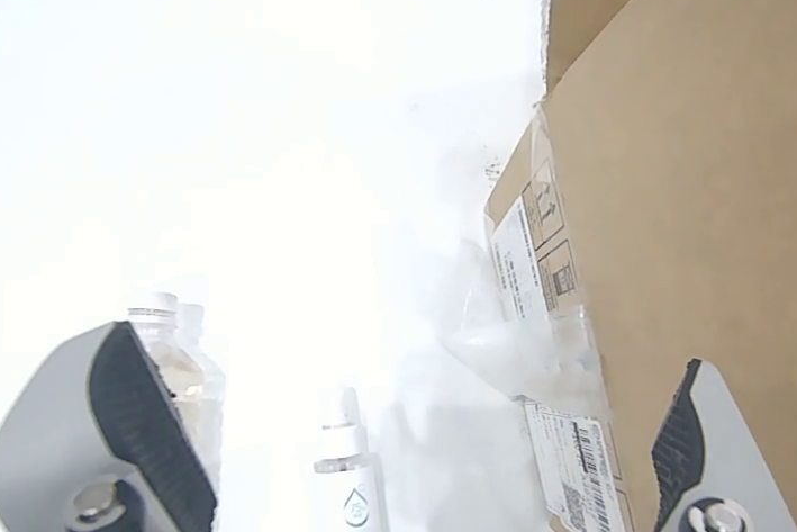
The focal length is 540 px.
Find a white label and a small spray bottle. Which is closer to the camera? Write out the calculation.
White label: at (570, 447), depth ≈ 28.8 cm
Small spray bottle: at (350, 517), depth ≈ 33.5 cm
Depths: 28.8 < 33.5
Closer: white label
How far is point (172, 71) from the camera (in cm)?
38.4
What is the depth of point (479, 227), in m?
0.393
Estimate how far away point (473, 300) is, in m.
0.389
